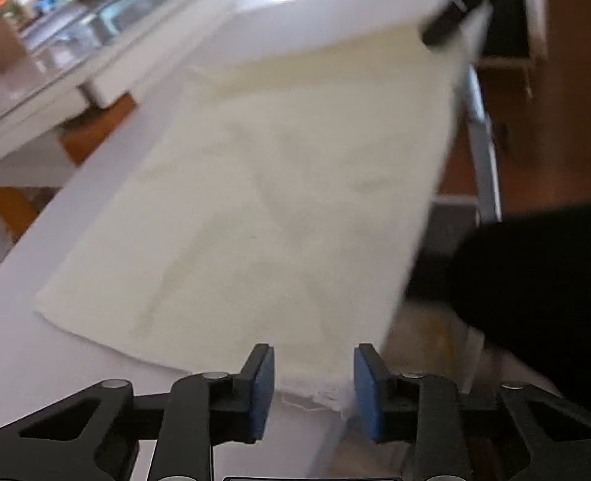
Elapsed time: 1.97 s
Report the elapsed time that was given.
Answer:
The elapsed time is 1.97 s.
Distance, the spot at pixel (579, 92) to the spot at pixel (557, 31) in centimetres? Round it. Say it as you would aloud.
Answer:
Fifty-one centimetres
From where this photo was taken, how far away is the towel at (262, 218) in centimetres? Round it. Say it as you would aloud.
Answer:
Twenty-seven centimetres
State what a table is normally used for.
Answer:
A table is normally used as a raised flat surface for placing things on or working at.
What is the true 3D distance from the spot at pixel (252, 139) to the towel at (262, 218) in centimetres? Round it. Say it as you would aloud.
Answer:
Nine centimetres
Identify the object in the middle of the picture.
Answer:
It is a pale cream cloth.
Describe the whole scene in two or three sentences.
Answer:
A pale cream cloth lies on a white table, slightly wrinkled and reaching the table's edge. Black gripper fingers show along the bottom of the view, and another dark object is near the cloth's far corner. The background is blurry, with a brownish floor and a large black shape on the right.
